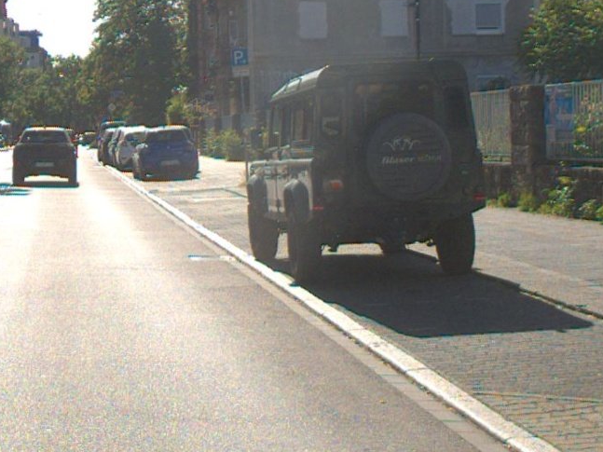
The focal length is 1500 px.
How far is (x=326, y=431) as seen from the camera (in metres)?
7.79

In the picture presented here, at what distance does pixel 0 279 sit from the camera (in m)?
15.1

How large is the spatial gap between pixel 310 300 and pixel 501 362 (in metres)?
3.92

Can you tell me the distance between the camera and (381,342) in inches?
427

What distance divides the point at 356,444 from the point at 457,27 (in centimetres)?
6792

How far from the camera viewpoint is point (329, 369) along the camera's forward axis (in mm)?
9767

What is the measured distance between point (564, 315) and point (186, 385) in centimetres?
408

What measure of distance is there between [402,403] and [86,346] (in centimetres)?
270

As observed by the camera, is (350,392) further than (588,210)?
No

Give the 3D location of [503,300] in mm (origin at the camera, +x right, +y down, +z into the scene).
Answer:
(1670, 589, 13069)

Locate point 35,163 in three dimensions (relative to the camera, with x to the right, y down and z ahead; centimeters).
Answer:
(-705, -157, 3970)

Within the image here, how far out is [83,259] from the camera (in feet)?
57.5

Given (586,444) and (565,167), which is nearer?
(586,444)

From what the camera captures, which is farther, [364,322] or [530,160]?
[530,160]

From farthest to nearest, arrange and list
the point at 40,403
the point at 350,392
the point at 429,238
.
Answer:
the point at 429,238 > the point at 350,392 > the point at 40,403

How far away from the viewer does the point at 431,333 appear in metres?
11.3

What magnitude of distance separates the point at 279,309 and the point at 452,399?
4089 mm

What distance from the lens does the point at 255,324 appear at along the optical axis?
11849mm

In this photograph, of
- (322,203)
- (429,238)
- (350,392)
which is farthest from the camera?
(429,238)

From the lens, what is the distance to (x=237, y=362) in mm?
9877

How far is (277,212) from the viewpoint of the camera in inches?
659

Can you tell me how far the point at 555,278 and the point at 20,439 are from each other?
7.87m

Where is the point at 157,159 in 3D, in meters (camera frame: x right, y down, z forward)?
(-4.27, -1.87, 44.85)
